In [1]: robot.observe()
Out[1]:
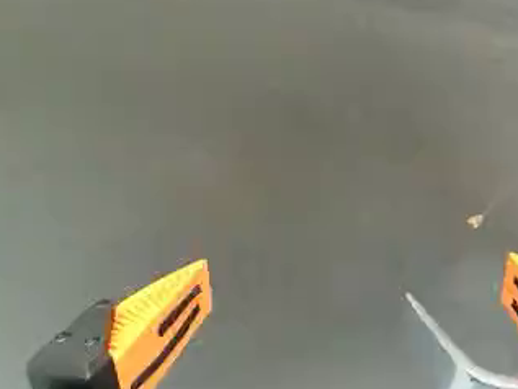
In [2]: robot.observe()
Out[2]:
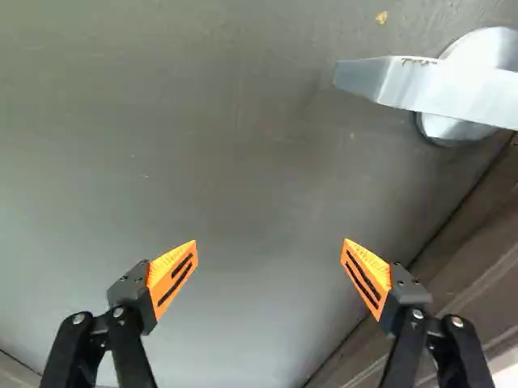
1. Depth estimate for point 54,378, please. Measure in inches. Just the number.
2.9
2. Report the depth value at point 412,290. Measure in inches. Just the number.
4.3
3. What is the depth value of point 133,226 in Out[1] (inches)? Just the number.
8.3
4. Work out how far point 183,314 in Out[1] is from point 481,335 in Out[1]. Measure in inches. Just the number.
6.1
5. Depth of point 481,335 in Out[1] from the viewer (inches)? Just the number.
7.7
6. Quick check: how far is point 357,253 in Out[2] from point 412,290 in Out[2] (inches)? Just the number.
1.8
